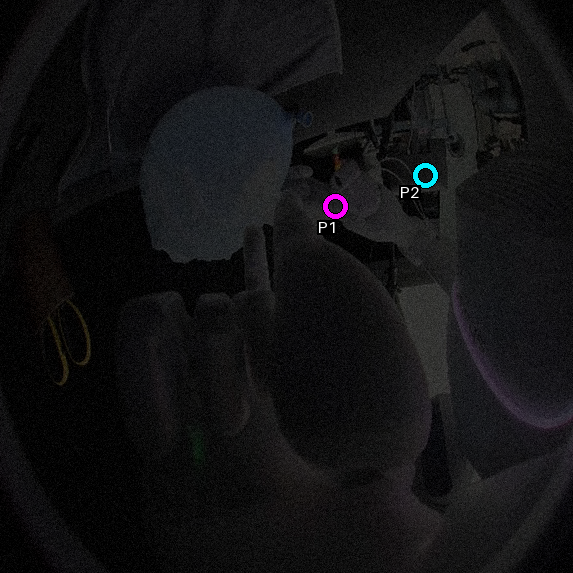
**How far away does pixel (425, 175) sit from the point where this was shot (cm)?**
85.9 centimetres

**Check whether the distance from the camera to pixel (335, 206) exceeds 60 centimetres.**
no

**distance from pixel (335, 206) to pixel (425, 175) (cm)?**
110.7 centimetres

